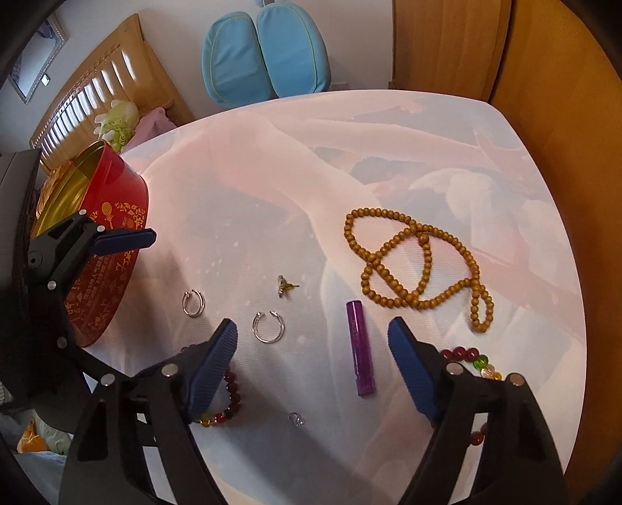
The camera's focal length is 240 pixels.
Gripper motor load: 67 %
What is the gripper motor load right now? The gripper motor load is 67 %.
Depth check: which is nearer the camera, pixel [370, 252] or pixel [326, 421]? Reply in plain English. Pixel [326, 421] sits closer.
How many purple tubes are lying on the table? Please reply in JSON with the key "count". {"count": 1}
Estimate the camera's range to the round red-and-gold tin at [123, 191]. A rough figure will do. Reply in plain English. Roughly 18 cm.
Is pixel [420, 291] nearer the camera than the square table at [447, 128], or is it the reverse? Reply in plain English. Pixel [420, 291].
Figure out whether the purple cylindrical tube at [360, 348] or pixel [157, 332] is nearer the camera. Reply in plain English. The purple cylindrical tube at [360, 348].
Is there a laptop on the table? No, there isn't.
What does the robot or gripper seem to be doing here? Picking up or sorting jewellery.
